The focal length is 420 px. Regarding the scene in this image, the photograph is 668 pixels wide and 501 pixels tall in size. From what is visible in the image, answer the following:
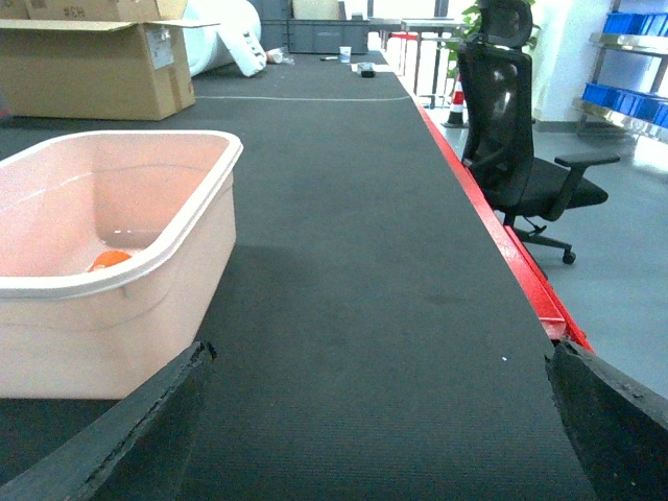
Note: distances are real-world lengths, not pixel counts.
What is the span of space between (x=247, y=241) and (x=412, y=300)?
254 mm

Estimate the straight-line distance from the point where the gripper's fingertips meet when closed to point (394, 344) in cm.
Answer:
32.6

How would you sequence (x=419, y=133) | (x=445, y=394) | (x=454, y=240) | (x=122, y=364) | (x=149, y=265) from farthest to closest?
(x=419, y=133), (x=454, y=240), (x=445, y=394), (x=122, y=364), (x=149, y=265)

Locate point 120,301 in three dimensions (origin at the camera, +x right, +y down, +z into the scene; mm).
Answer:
(-144, 28, 274)

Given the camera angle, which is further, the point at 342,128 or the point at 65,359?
the point at 342,128

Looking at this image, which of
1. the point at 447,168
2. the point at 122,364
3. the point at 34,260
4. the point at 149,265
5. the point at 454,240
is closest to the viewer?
the point at 149,265

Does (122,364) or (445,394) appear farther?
(445,394)

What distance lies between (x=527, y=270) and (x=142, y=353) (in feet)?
1.50

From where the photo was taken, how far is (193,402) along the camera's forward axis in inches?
3.64

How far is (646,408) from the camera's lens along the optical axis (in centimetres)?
7.2

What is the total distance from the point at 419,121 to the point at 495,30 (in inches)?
24.35

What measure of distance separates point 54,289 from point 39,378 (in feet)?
0.40

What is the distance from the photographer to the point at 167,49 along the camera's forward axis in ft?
3.92

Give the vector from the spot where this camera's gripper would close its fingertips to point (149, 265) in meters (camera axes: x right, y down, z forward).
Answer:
(-0.132, -0.018, 0.170)

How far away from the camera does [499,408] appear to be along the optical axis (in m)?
0.36

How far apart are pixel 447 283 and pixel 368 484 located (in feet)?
0.88

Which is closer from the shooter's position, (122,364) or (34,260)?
(122,364)

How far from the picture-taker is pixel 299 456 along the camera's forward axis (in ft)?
1.06

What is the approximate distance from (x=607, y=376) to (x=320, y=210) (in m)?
0.63

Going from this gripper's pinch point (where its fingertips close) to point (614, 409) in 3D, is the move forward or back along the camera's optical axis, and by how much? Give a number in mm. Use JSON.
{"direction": "back", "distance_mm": 24}

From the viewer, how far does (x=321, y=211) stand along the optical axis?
2.263 feet

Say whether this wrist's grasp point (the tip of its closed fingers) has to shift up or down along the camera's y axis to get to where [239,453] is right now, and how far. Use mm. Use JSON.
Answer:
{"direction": "down", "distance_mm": 129}

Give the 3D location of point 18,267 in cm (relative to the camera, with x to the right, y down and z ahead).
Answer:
(-33.7, 0.9, 43.6)

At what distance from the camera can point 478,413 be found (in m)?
0.35

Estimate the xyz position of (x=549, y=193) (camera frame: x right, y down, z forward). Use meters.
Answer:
(0.822, -0.256, 1.626)

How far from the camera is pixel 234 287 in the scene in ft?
1.63

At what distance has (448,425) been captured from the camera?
0.34 metres
